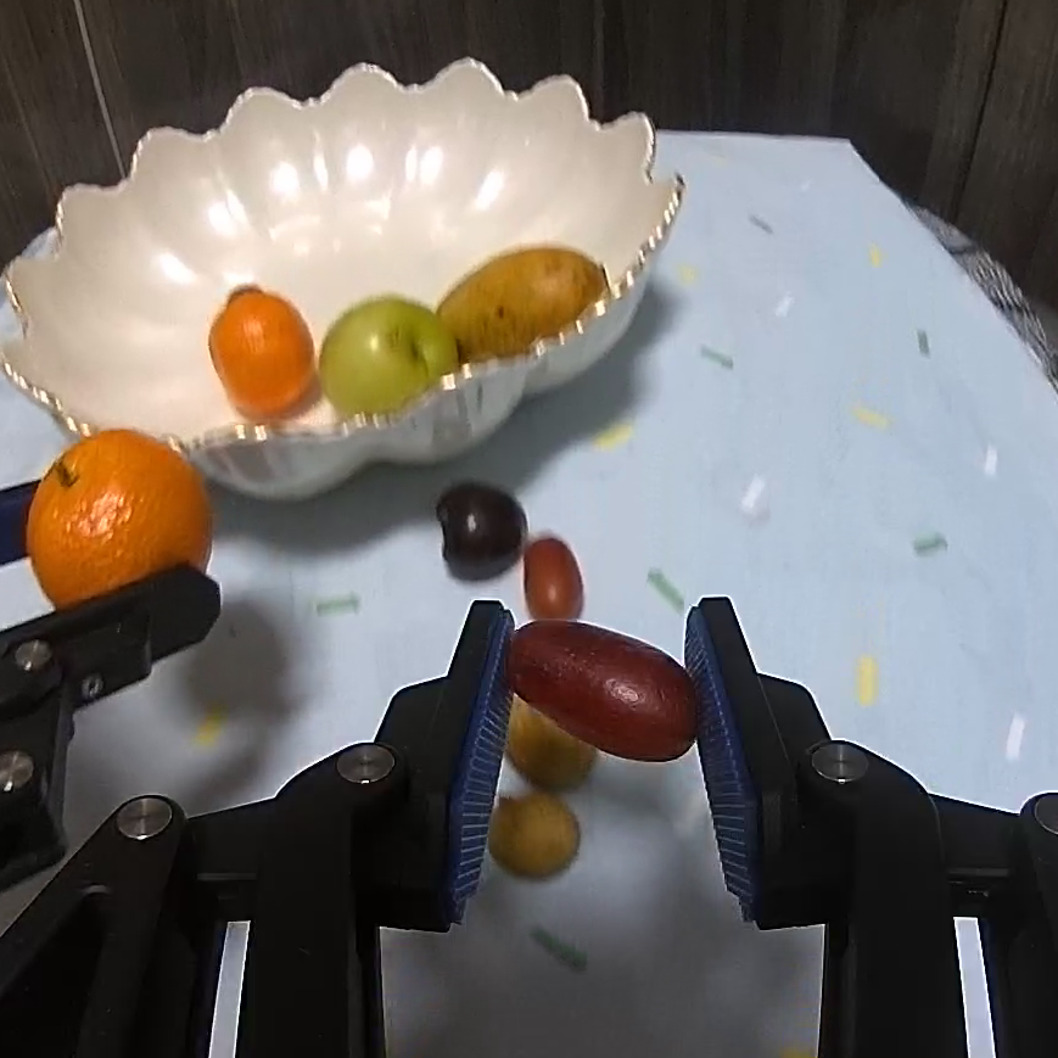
### What is the depth value of the small red date @ 552,576 (mm)? Return JSON.
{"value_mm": 212}

### Not the pixel distance, the real one: how far is the light blue cloth @ 893,500 from the small red date @ 552,576 (mm)? Return JSON.
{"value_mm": 119}

### Is the dark plum @ 481,527 more than 50 millimeters in width? Return JSON.
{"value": false}

### The dark red date @ 603,689 is how far from the camera (mm)? Return JSON.
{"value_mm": 103}

### Next: the bowl @ 345,196 or the light blue cloth @ 893,500, which is closer to the camera? Return JSON.
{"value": "light blue cloth"}

